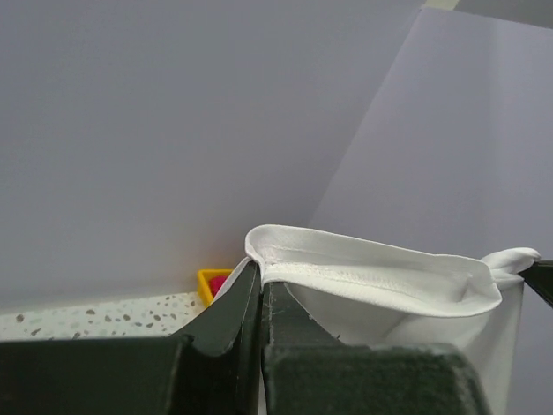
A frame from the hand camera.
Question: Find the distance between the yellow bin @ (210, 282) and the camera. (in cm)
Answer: 95.1 cm.

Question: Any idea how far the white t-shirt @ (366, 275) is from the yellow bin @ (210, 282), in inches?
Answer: 32.5 in.

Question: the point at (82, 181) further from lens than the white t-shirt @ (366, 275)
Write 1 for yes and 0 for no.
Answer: 1

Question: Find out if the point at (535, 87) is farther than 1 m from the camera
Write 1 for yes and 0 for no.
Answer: 0

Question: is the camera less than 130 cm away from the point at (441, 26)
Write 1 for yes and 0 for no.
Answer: 1

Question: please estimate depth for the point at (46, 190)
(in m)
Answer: 0.645 m.

